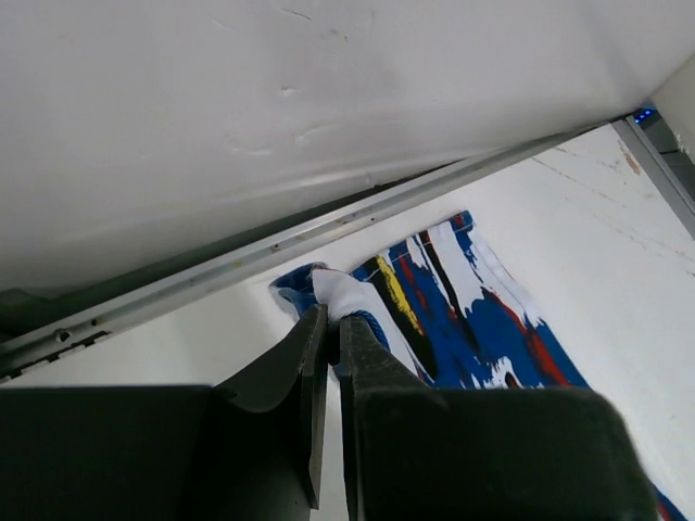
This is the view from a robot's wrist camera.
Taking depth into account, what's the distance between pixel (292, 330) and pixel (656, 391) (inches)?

17.7

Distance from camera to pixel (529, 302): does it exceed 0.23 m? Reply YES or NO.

YES

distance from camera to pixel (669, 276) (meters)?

0.461

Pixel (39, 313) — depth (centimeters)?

41.4

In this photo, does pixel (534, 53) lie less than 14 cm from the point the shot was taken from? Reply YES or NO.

NO

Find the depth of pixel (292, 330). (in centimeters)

11.6

